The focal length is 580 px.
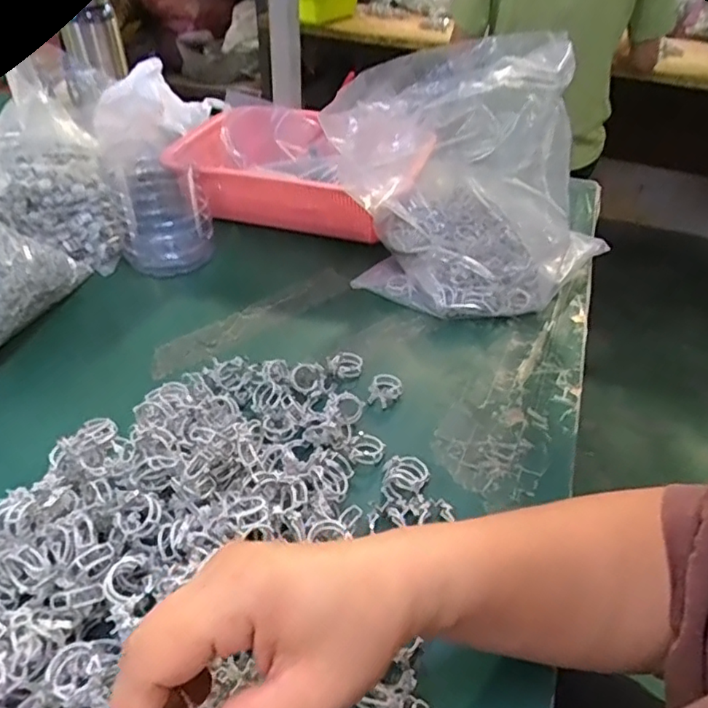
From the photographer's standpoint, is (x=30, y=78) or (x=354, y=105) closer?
(x=354, y=105)

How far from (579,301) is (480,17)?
70.3 cm

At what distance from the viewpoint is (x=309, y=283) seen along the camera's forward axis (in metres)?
0.619

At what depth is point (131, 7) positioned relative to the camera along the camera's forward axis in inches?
66.68

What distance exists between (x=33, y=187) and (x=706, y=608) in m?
0.647

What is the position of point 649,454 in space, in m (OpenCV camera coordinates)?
(0.744, 0.252, 1.461)

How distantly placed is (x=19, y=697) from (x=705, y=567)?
327mm

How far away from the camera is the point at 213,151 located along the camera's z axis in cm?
74.2

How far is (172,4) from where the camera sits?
5.439ft

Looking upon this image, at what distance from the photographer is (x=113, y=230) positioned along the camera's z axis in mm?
636

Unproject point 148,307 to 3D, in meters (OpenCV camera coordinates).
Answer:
(-0.213, -0.049, 0.600)

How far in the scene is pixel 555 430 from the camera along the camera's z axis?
45.8 centimetres

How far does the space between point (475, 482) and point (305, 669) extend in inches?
9.58

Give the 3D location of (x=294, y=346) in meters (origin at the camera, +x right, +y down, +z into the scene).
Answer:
(-0.055, -0.007, 0.535)

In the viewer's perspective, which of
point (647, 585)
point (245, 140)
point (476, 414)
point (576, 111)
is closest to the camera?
point (647, 585)

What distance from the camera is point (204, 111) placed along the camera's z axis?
768 millimetres

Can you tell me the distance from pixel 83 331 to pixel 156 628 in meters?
0.427

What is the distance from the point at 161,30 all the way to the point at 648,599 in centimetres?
194.8

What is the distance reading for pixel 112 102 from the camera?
0.683 m

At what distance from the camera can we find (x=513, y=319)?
57.0 centimetres

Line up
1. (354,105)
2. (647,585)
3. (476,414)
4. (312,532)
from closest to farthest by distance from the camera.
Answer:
(647,585)
(312,532)
(476,414)
(354,105)

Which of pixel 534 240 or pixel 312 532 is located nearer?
pixel 312 532
